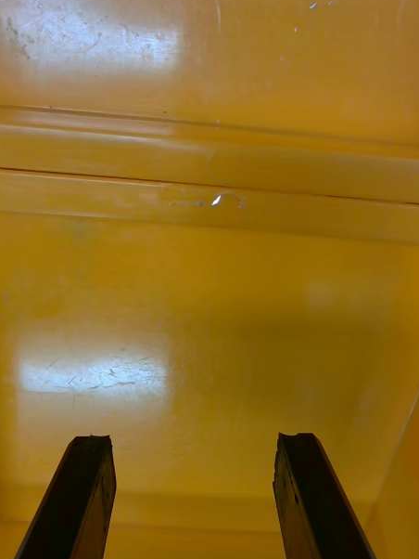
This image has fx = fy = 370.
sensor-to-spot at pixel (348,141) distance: 182 mm
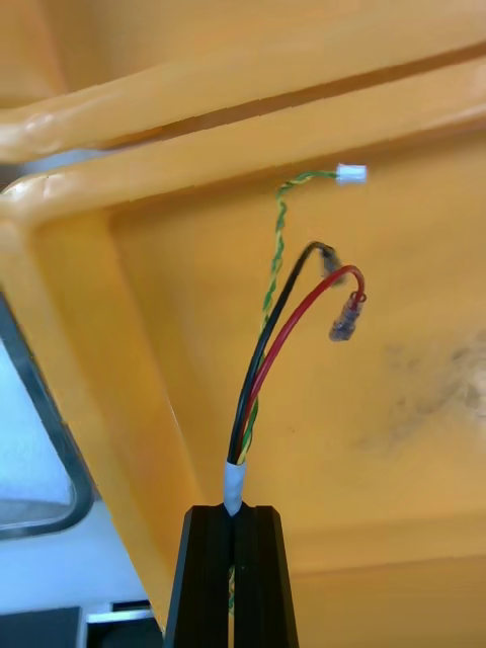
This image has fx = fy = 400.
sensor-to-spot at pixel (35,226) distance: 134 mm
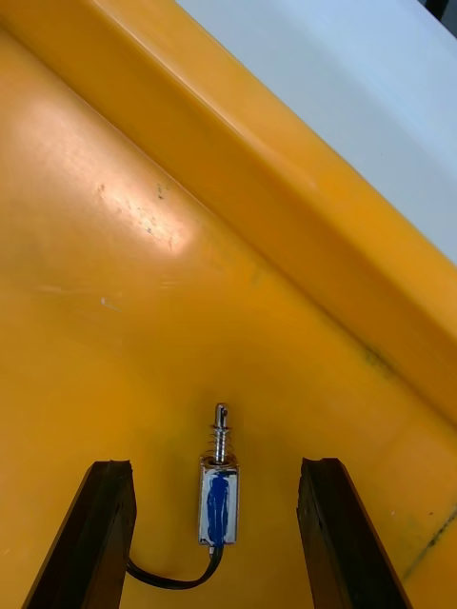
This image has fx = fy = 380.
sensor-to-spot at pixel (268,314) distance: 161 mm
